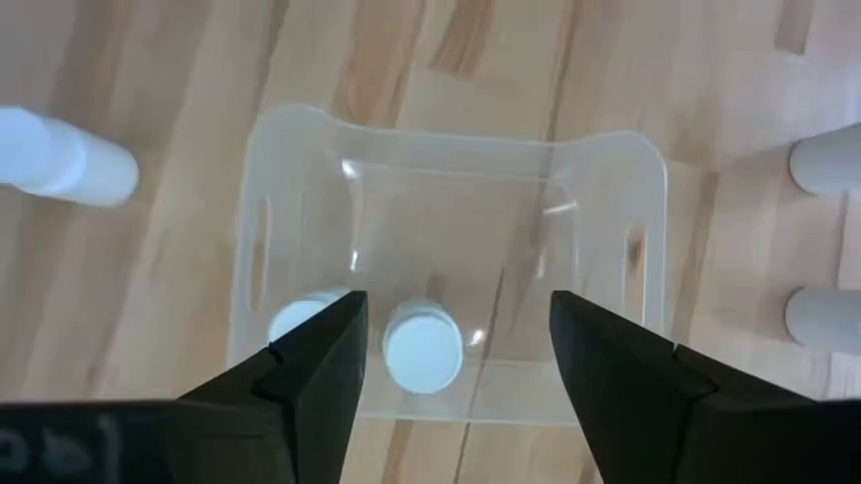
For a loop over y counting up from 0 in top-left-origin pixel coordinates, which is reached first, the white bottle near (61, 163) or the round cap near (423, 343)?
the white bottle
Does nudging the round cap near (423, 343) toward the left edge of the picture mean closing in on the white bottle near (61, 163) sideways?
yes
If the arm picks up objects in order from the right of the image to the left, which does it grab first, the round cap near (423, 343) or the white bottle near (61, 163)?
the round cap
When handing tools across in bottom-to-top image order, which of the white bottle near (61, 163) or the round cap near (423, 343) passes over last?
the white bottle
